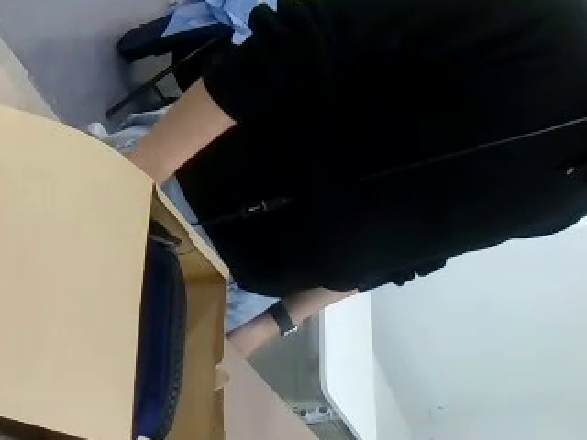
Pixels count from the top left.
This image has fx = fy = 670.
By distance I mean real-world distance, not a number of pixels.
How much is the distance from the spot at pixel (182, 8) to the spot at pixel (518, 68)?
I'd say 1.73 meters.
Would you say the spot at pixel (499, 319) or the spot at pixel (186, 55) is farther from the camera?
The spot at pixel (499, 319) is further.
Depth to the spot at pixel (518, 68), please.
I'd say 0.76 meters.
